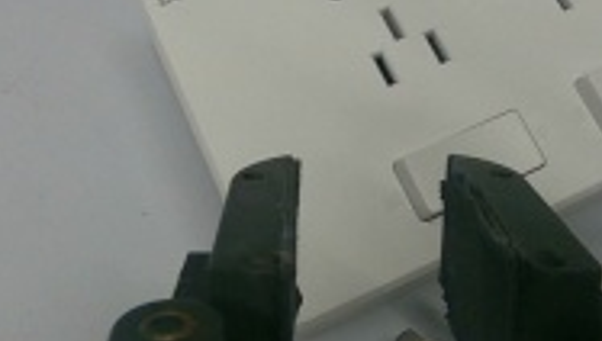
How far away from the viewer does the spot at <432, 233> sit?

roughly 14.1 cm

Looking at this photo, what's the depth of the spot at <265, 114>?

roughly 14.8 cm

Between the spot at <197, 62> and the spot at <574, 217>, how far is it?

roughly 9.5 cm

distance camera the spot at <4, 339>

roughly 15.8 cm

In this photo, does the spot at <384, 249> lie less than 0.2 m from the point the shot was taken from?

yes

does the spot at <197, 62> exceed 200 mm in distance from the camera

no

